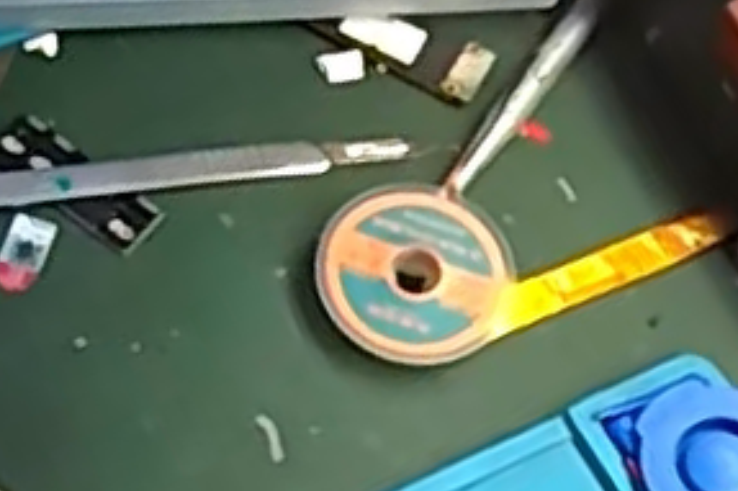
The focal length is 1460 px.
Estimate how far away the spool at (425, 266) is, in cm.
35.0
